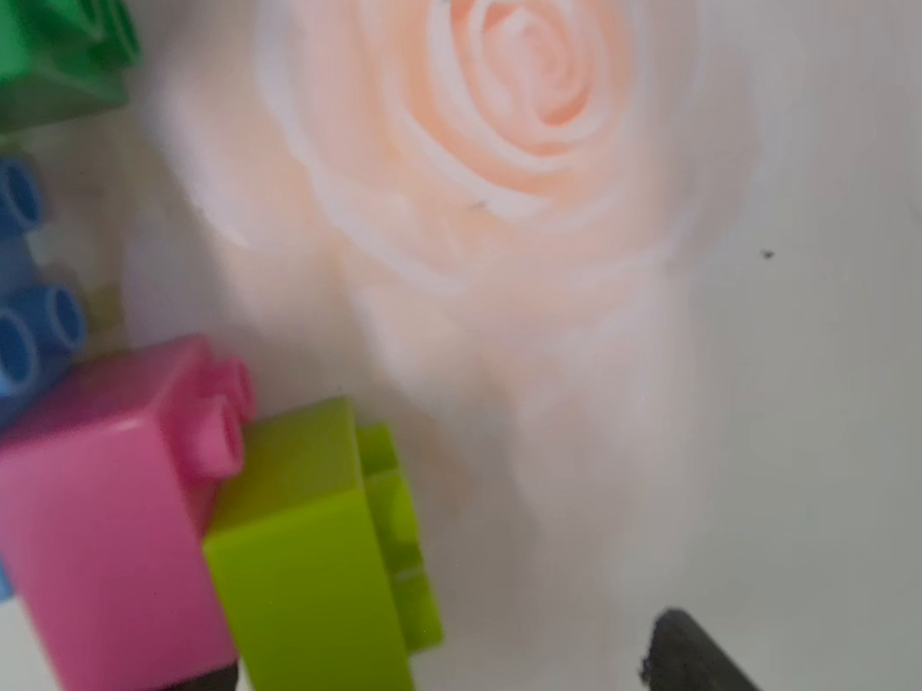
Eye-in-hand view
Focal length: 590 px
Would a robot be mistaken if it reported that the pink brick at pixel (97, 480) appears left of the green brick at pixel (313, 553) in the camera image? no
If air were blown at the pink brick at pixel (97, 480) from the outside inward toward the photo's middle, which way would the pink brick at pixel (97, 480) be pushed, left or right? right
The green brick at pixel (313, 553) sits toward which compass direction, east or west, if this photo was taken with the camera level and looking north? west
